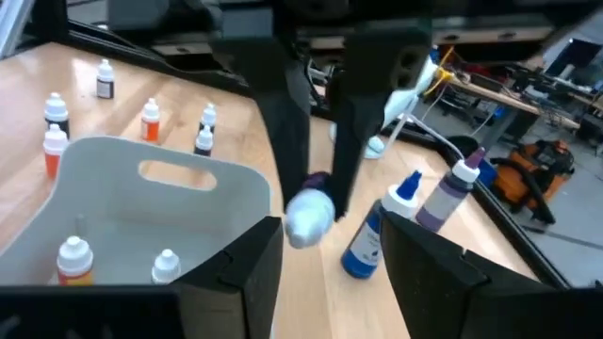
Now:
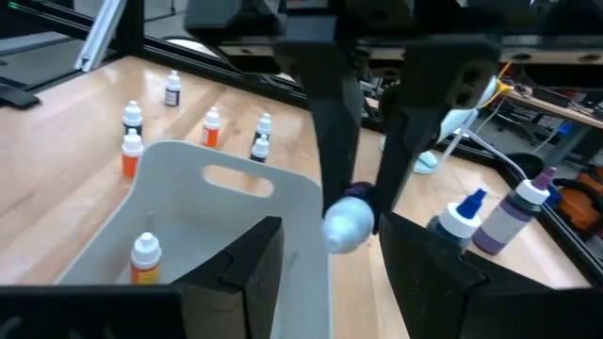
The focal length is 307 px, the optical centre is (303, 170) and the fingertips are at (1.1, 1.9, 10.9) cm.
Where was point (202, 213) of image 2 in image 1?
[140, 212]
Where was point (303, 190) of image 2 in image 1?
[251, 183]
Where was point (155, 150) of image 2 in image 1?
[80, 147]
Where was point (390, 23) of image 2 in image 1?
[327, 12]
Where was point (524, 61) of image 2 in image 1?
[453, 42]
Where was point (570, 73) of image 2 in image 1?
[493, 50]
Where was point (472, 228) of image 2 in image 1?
[413, 208]
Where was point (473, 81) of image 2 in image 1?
[411, 65]
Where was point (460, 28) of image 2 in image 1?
[393, 14]
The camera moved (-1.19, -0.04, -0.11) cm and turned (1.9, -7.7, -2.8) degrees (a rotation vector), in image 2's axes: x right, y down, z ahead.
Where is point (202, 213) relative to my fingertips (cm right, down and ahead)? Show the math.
Same point in image 1: (140, 212)
Lens distortion: small
Without the rotation = (140, 212) rotated by (-1.9, 7.7, 2.8) degrees = (187, 213)
Disparity in x = 187 − 202 = -15 px
Pixels from centre = 187 − 303 = -116 px
Depth = (focal length × move right − pixels from centre × move ahead) ÷ disparity = (307 × (-1.19) − (-116) × (-0.11)) ÷ (-15) = (-365.33 − 12.76) ÷ (-15) = -378.09 ÷ (-15) = 25.2 cm
Right of the camera = (x − centre x) × depth ÷ focal length = (202 − 303) × 25.2 ÷ 307 = -8.3 cm
Down from the camera = (y − centre y) × depth ÷ focal length = (213 − 170) × 25.2 ÷ 307 = 3.5 cm
From the fingertips = (right, down, depth) − fingertips = (-8.3, 3.5, 25.2) − (1.1, 1.9, 10.9) = (-9.4, 1.6, 14.3) cm
Would closing now pinch that exact spot? no
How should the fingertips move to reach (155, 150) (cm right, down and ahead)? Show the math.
Same point in image 1: (80, 147)
Lens distortion: small, but the parallax is too slight for a reliable depth
Depth ≈ 21.9 cm
Right of the camera = (x − centre x) × depth ÷ focal length = (155 − 303) × 21.9 ÷ 307 = -10.6 cm
Down from the camera = (y − centre y) × depth ÷ focal length = (150 − 170) × 21.9 ÷ 307 = -1.4 cm
From the fingertips = (right, down, depth) − fingertips = (-10.6, -1.4, 21.9) − (1.1, 1.9, 10.9) = (-11.7, -3.3, 11.0) cm
Would closing now pinch that exact spot? no
